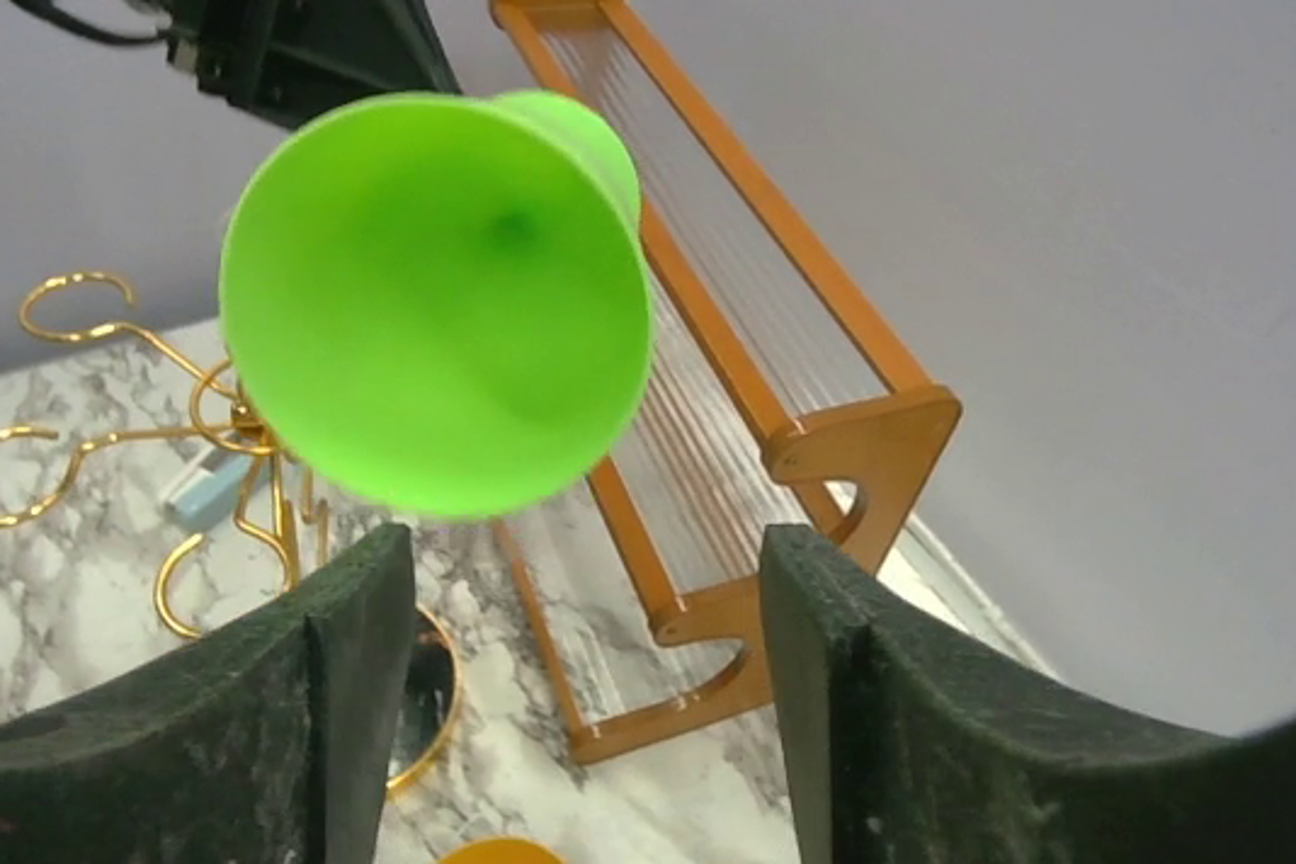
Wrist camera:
* **width of the green cup at 438,282:** 3.2in
* **depth of the green cup at 438,282:** 8.0in
